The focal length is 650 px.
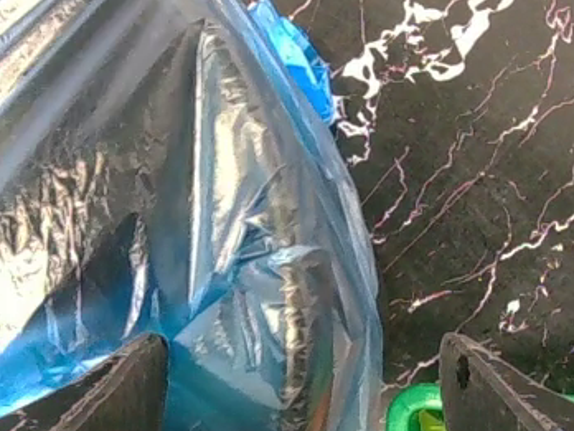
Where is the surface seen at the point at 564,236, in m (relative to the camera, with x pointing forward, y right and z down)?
(0.363, 0.159, 0.012)

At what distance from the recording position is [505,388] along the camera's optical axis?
0.104 m

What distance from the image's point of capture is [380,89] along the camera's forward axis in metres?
0.410

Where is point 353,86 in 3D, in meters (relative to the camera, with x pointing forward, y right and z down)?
(0.415, 0.043, -0.081)

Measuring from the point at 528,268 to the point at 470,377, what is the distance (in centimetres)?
27.0

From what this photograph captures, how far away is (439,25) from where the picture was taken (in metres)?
0.404

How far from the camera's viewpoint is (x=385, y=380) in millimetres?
382

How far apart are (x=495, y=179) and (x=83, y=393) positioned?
320 mm

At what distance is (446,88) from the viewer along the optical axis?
397 mm

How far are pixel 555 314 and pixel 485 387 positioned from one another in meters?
0.278

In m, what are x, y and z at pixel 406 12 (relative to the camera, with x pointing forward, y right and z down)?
(0.412, 0.075, -0.126)

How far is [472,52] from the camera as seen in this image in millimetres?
395

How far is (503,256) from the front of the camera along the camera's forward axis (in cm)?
37.2

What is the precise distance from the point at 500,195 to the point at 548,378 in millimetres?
109

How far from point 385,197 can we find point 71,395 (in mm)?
312

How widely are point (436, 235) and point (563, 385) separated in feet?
0.368

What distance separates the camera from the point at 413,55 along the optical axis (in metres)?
0.406

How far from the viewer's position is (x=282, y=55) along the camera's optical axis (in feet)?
1.315
